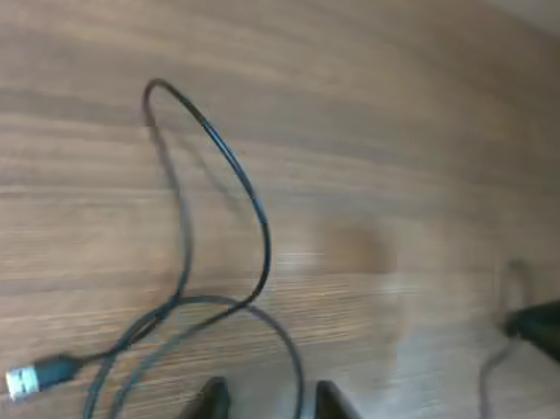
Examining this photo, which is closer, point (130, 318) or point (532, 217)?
point (130, 318)

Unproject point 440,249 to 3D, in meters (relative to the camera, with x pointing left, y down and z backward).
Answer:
(-0.154, 0.039, -0.472)

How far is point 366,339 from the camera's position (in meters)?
0.39

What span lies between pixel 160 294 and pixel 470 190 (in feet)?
1.19

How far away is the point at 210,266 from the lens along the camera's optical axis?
1.056 ft

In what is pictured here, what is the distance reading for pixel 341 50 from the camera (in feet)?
1.46

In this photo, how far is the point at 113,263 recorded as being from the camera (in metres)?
0.28

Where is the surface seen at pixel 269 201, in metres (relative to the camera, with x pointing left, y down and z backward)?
(0.008, -0.006, -0.362)

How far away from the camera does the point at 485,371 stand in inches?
18.69

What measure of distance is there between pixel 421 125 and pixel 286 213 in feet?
0.67

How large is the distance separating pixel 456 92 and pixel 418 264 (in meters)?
0.21

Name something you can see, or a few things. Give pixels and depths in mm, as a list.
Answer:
- silver-tipped plug [30,380]: 246 mm

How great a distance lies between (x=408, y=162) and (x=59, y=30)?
31.3 cm

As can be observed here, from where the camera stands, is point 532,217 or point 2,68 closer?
point 2,68

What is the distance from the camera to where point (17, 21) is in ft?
0.93

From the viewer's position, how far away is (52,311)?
0.853ft

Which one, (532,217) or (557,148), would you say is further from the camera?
(557,148)

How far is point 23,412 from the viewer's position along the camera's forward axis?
0.24 m
